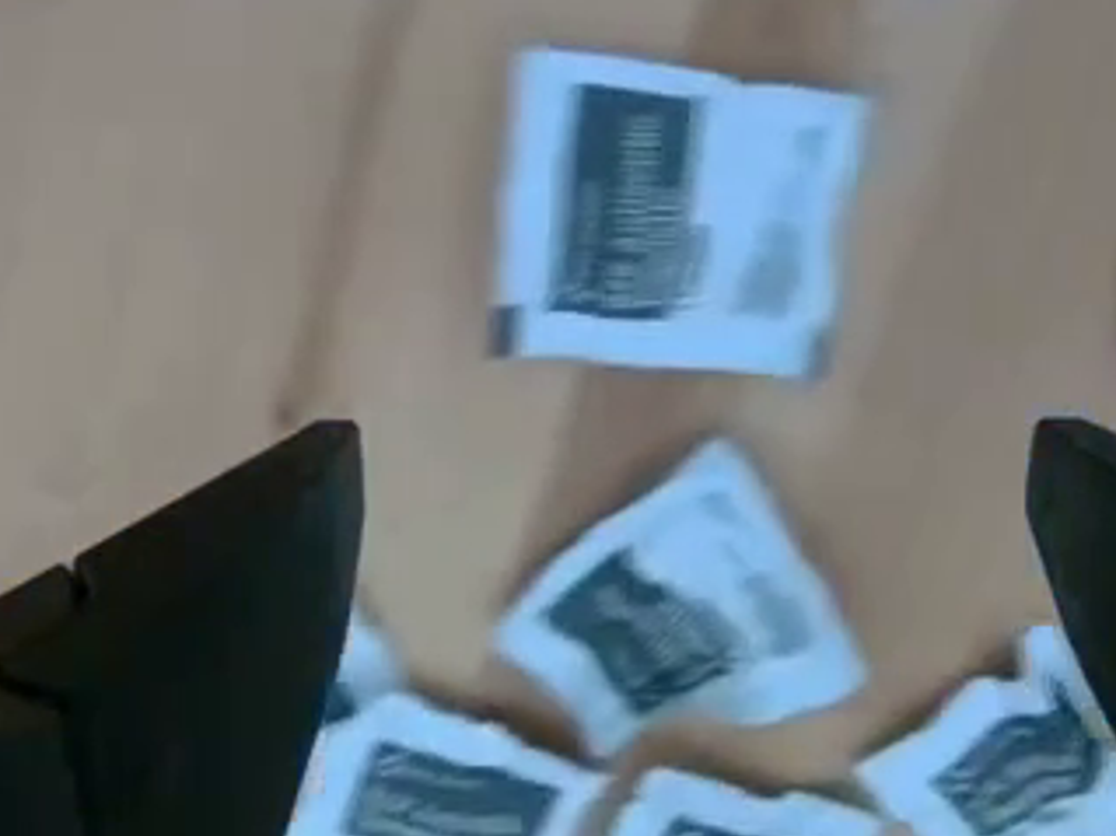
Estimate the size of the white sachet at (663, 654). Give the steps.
Actual size ≈ 5.0 cm
Edge pixels: (578, 719), (798, 552)
Size in pixels = √((798 − 578)² + (719 − 552)²) = 276 px
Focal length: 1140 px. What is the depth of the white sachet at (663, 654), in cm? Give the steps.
Depth = focal length × actual size ÷ size in pixels = 1140 × 5.0 ÷ 276 = 20.7 cm
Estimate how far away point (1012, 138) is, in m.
0.176
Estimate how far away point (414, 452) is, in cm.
18.6
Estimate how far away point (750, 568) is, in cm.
19.2
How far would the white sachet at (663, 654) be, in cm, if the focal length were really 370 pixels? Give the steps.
Depth = focal length × actual size ÷ size in pixels = 370 × 5.0 ÷ 276 = 6.7 cm
